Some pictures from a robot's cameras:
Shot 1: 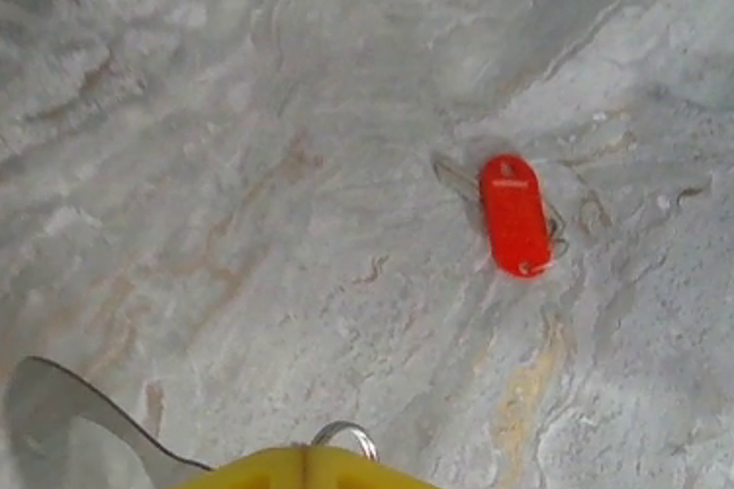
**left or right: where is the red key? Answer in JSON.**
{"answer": "right"}

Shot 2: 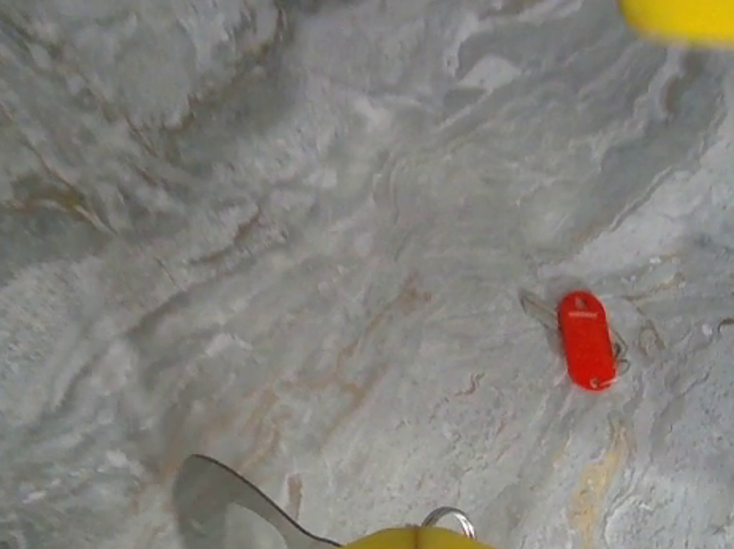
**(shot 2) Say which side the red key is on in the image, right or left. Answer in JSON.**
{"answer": "right"}

